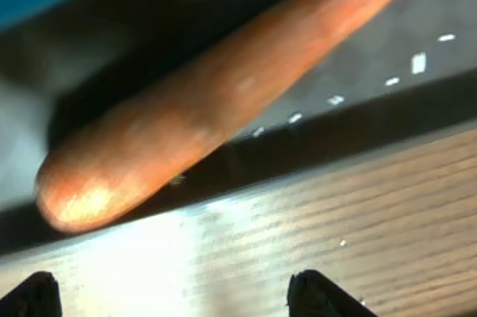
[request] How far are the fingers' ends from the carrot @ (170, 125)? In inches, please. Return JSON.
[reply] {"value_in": 1.7}
